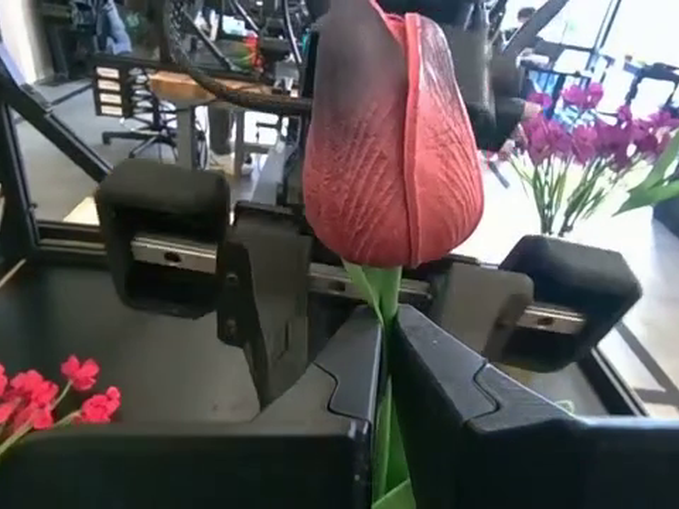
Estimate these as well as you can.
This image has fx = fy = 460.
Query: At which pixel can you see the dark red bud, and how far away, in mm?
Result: (x=392, y=142), 99 millimeters
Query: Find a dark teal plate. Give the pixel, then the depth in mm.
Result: No dark teal plate in this image
